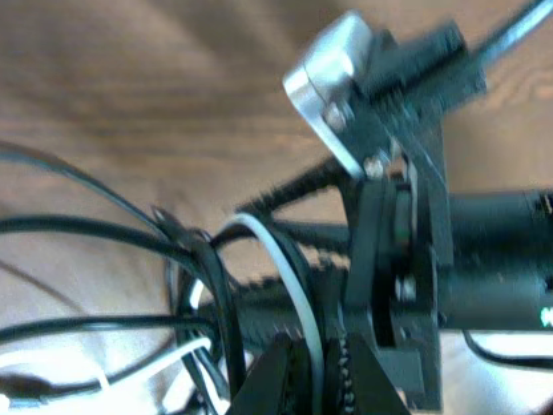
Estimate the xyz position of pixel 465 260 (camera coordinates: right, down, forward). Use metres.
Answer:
(0.066, 0.018, 0.144)

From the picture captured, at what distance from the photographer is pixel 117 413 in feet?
0.975

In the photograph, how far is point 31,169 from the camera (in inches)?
11.45

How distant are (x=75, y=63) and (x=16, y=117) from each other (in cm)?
5.3

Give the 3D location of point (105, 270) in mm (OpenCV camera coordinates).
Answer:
(-114, 43, 304)

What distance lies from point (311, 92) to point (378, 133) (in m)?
0.023

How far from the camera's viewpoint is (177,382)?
1.038 feet

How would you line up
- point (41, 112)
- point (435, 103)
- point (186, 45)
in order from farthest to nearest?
1. point (186, 45)
2. point (41, 112)
3. point (435, 103)

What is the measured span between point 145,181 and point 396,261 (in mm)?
225

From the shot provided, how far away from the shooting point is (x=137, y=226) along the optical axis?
316mm

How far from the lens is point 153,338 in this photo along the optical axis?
31.2 cm

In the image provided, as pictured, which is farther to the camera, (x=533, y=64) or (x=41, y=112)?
(x=533, y=64)

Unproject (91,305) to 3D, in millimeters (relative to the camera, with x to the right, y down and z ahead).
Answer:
(-121, 64, 297)

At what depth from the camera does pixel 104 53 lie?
0.319m

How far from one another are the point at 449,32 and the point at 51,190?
0.263 meters

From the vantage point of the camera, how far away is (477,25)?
0.525 m

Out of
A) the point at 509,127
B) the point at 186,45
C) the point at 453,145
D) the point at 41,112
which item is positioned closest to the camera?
the point at 41,112

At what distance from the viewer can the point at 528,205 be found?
5.76 inches

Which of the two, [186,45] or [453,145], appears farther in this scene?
[453,145]

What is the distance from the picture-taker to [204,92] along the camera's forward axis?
0.349 metres

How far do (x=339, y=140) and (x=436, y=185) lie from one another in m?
0.036

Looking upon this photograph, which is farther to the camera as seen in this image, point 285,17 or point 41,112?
point 285,17
